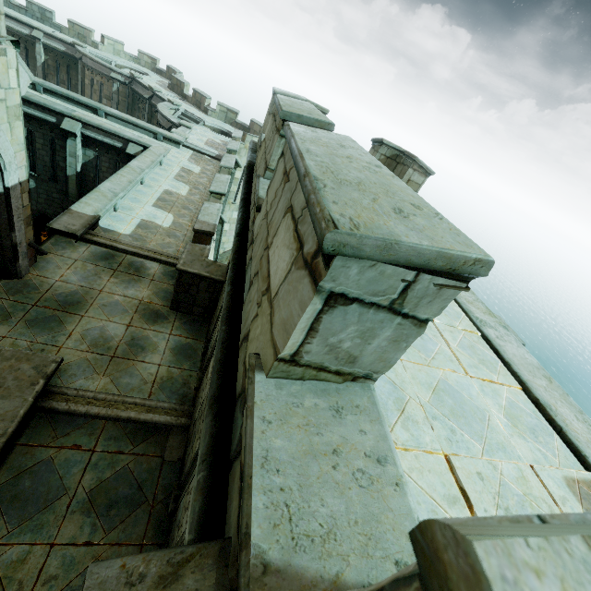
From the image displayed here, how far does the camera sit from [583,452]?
2795mm

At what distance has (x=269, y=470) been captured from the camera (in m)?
1.08

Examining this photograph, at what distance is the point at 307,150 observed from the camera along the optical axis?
1819mm

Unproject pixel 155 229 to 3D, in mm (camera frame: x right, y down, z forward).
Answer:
(-5456, -2575, 11523)

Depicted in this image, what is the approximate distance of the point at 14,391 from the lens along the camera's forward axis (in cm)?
485

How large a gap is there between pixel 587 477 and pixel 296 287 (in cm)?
332

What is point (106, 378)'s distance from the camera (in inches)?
245

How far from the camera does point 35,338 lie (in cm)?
624

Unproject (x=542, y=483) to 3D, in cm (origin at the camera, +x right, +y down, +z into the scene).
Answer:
(194, 148, 232)

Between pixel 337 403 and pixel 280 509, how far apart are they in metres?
0.50

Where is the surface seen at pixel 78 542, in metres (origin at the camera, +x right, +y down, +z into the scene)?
(-3.19, 3.63, 4.34)

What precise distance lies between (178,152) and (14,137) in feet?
48.3

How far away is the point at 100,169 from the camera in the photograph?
1733cm

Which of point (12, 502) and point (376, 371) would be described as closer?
point (376, 371)

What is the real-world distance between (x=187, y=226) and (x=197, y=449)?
33.9ft

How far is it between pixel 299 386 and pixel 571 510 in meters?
2.50

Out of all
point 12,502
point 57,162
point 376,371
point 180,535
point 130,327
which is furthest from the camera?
point 57,162

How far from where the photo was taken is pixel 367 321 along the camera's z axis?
1220 mm

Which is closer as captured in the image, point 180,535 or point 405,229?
point 405,229

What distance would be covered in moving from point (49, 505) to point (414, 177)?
9293mm

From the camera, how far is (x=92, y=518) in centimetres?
459

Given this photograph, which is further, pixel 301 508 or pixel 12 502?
pixel 12 502

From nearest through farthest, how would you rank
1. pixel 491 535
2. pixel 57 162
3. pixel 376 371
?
pixel 491 535, pixel 376 371, pixel 57 162
